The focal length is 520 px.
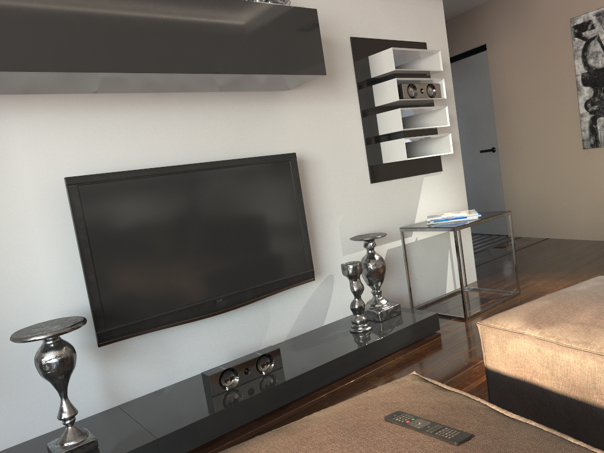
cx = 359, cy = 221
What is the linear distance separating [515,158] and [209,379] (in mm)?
4198

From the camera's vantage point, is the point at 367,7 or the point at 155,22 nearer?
the point at 155,22

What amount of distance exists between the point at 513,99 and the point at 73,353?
15.4 feet

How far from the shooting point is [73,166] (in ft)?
7.12

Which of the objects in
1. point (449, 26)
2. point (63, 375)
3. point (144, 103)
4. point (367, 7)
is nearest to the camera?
point (63, 375)

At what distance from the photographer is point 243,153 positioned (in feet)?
8.82

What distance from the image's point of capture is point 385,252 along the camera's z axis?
3347mm

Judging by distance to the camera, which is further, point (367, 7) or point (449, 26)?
point (449, 26)

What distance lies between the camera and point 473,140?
236 inches

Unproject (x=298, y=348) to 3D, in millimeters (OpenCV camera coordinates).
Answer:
(-312, 654, 2674)

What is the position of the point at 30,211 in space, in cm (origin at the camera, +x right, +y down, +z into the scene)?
(-131, -4, 207)

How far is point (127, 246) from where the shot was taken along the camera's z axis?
2.18 meters

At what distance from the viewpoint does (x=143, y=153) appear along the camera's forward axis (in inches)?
92.7

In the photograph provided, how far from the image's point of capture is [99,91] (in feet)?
7.20

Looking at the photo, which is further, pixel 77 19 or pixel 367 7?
pixel 367 7

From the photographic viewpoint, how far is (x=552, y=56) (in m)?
4.88

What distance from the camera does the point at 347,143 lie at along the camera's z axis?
10.3 ft

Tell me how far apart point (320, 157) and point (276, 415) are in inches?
57.2

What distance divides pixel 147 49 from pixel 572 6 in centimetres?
398

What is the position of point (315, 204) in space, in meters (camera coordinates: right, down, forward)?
(-0.25, -0.09, 2.99)

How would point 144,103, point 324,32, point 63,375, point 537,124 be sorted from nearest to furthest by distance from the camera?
point 63,375
point 144,103
point 324,32
point 537,124

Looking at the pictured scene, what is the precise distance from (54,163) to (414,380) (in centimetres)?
170

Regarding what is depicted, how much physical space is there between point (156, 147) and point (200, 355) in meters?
1.01
